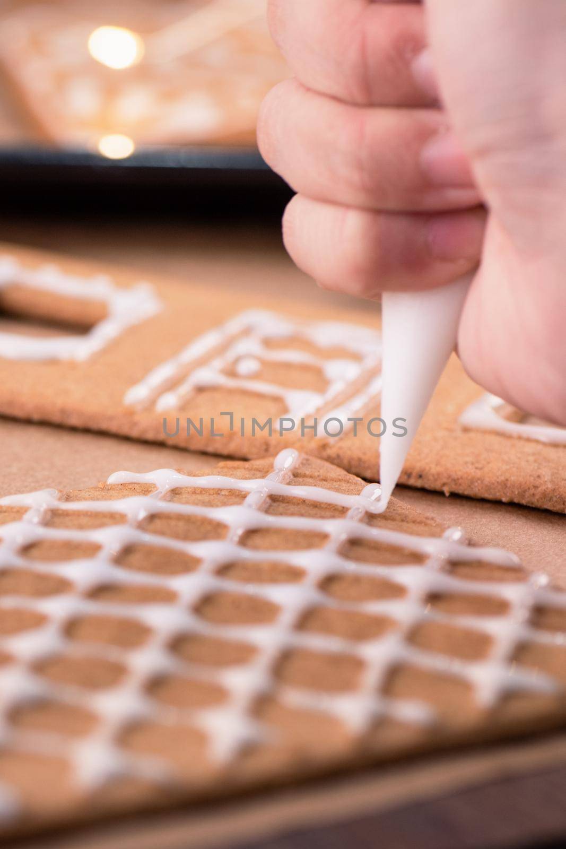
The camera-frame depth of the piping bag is 0.25 meters.
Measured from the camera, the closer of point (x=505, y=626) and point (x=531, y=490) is point (x=505, y=626).
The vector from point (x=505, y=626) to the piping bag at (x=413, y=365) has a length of 0.05 meters.
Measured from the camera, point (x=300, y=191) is 0.26 meters away.
